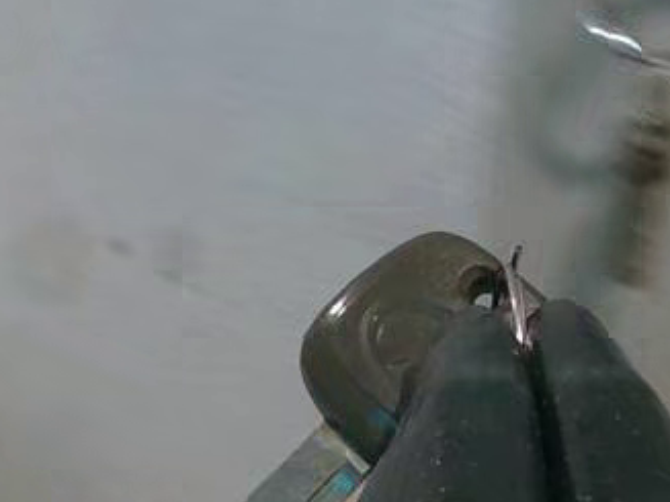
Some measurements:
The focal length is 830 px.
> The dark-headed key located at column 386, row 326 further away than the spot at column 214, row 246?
No
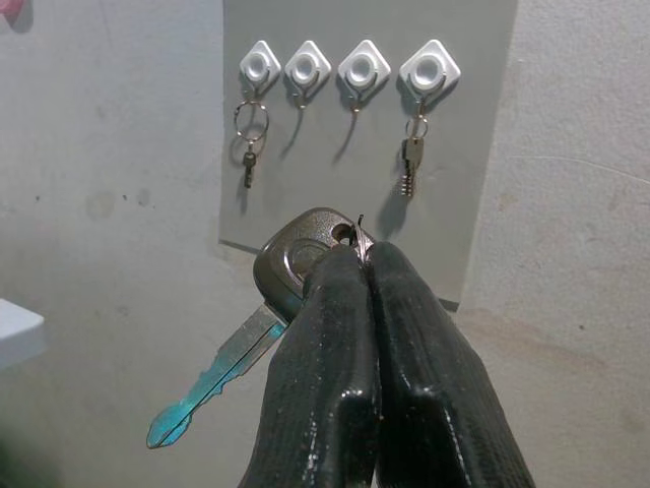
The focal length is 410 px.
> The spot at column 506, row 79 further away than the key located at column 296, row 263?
Yes
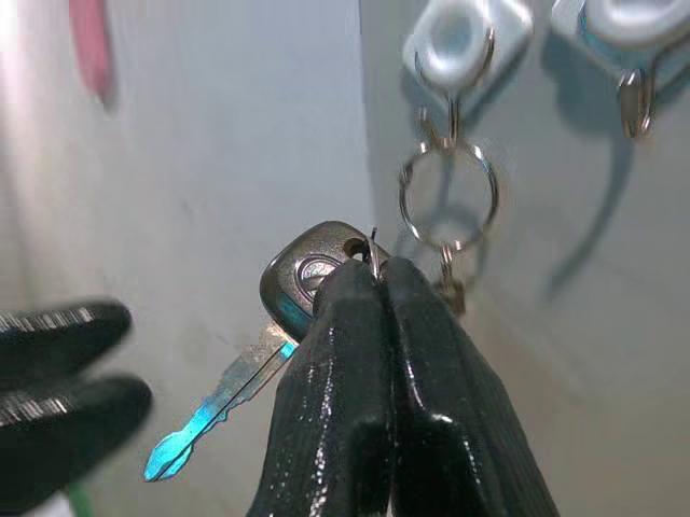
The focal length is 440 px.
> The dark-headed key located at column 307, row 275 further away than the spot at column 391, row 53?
No
